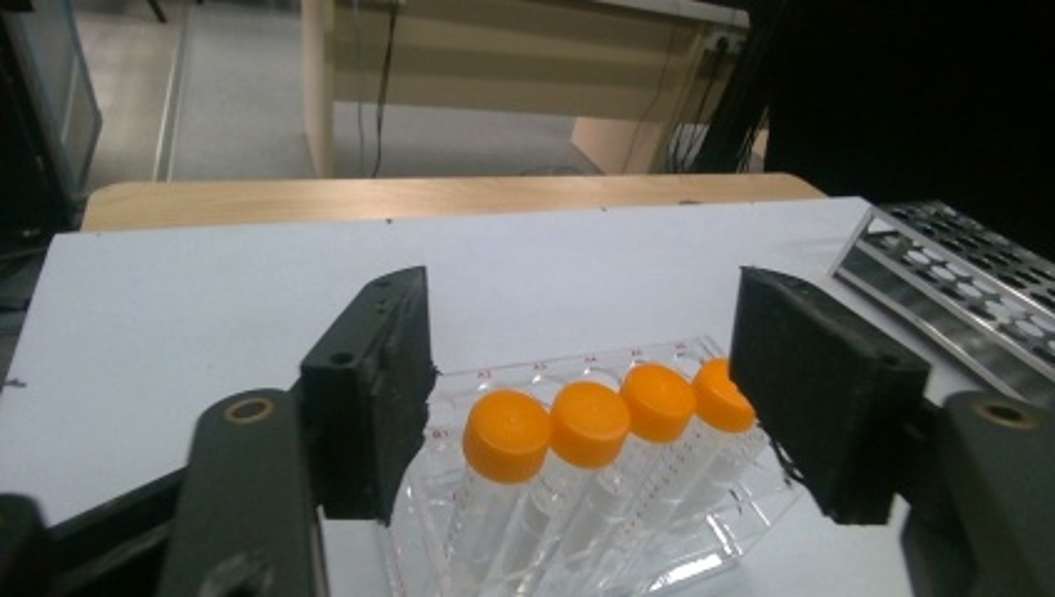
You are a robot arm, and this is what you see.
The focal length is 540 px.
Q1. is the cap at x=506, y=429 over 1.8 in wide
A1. No.

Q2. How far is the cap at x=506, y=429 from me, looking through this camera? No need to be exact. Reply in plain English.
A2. Close to 5 in.

